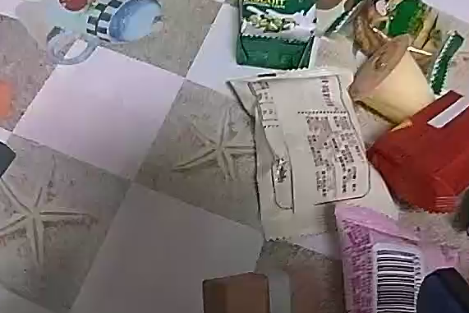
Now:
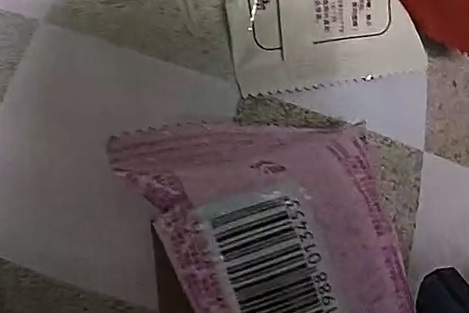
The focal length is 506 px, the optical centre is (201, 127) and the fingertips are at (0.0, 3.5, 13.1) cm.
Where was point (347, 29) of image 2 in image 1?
[338, 195]
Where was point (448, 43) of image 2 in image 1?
[411, 201]
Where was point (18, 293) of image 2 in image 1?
out of view
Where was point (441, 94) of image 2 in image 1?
[408, 237]
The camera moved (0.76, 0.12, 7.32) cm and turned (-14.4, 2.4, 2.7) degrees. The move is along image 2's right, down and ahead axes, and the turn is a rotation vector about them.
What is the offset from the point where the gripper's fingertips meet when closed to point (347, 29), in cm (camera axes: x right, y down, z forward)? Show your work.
Same point in image 1: (338, 195)
Lens distortion: small
Corrected for the turn = (338, 195) rotated by (14.4, -2.4, -2.7) degrees = (315, 61)
Parallax in x = 315 − 347 = -32 px
Pixels from centre = 315 − 201 = 114 px
Depth = (focal length × move right − pixels from centre × move ahead) / parallax = (506 × 0.76 − 114 × 7.32) / (-32) = (384.56 − 834.48) / (-32) = -449.92 / (-32) = 14.1 cm
Right of the camera ≈ 4.2 cm
Down from the camera ≈ -2.8 cm
Offset = (right, down, depth) − fingertips = (4.2, -2.8, 14.1) − (0.0, 3.5, 13.1) = (4.2, -6.3, 1.0) cm
Would closing now pinch that exact spot? no
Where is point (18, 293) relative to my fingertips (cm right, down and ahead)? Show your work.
Same point in image 1: out of view, so can't triangulate
Estimated depth ≈ 11.2 cm
Right of the camera ≈ -4.4 cm
Down from the camera ≈ 4.0 cm
Offset = (right, down, depth) − fingertips = (-4.4, 4.0, 11.2) − (0.0, 3.5, 13.1) = (-4.4, 0.5, -1.9) cm
Would closing now pinch that exact spot? maybe
